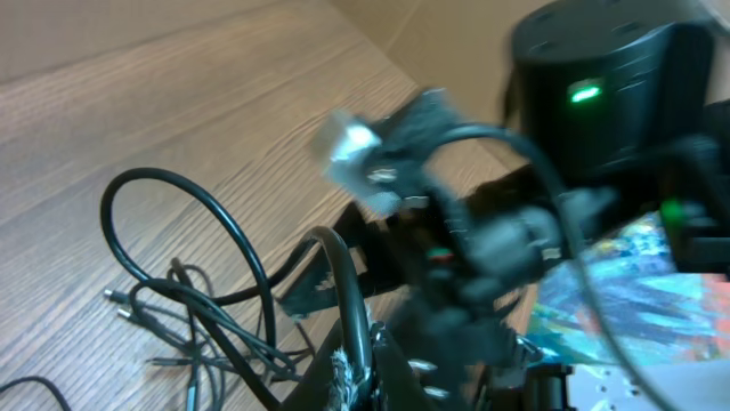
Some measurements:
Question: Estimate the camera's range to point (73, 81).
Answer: Approximately 19.4in.

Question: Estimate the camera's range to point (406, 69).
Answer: Approximately 35.6in.

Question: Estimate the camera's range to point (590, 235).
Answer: Approximately 7.5in.

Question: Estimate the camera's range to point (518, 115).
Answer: Approximately 6.6in.

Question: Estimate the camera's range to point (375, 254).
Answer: Approximately 9.2in.

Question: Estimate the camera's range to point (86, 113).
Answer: Approximately 19.0in.

